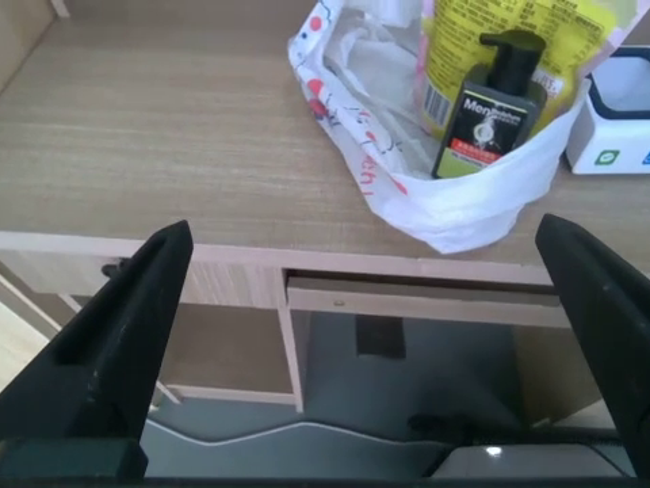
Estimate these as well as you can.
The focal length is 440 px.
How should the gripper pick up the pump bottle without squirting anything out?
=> Grip its body, not the pump
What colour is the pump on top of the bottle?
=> The pump is black.
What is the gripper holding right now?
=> Nothing
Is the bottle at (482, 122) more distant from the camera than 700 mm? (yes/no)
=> No
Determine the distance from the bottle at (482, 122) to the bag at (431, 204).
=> 90 mm
